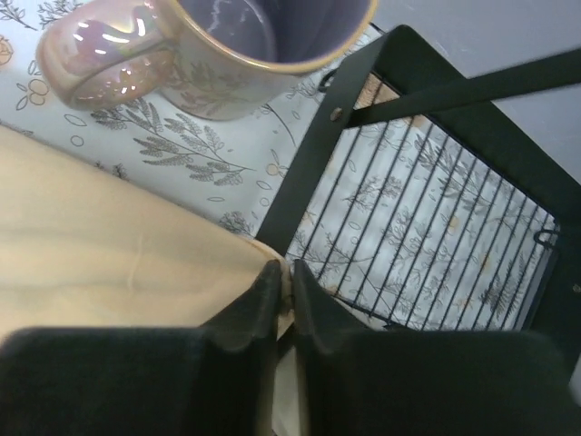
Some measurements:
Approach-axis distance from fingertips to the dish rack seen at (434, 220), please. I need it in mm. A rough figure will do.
Around 113 millimetres to go.

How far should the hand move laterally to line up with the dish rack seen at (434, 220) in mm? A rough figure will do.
From here, 122 millimetres to the right.

